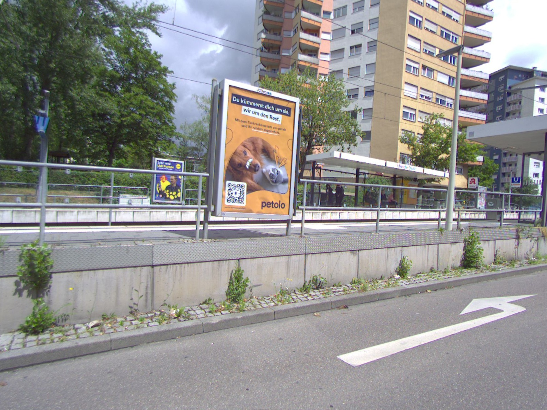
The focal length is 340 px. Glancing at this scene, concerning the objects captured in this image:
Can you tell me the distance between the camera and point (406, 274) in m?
6.62

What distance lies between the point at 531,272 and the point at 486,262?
101 cm

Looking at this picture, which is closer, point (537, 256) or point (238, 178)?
point (238, 178)

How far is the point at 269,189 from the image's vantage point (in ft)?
17.0

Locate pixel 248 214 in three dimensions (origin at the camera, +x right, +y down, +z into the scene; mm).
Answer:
(-379, 128, 4961)

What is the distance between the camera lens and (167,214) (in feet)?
42.5

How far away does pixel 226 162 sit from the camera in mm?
4838

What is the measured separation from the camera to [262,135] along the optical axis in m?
5.06

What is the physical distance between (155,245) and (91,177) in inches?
990

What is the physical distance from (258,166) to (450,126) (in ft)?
16.9

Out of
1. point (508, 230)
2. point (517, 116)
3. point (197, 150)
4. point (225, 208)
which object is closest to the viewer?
point (225, 208)

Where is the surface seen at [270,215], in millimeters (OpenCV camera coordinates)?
(-49, 151, 5140)

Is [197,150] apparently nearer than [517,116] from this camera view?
No

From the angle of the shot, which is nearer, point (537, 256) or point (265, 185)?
point (265, 185)

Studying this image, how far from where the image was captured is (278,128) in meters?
5.19

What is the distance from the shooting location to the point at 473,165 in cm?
5661

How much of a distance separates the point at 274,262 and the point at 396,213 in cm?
1687

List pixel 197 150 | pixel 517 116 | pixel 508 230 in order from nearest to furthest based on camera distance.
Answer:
pixel 508 230 < pixel 517 116 < pixel 197 150

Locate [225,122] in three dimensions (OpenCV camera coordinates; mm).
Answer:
(-675, -1123, 4740)

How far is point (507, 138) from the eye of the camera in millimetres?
11771

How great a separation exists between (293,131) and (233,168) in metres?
1.20

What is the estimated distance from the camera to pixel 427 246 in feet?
23.8

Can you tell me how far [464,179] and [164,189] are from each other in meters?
53.6
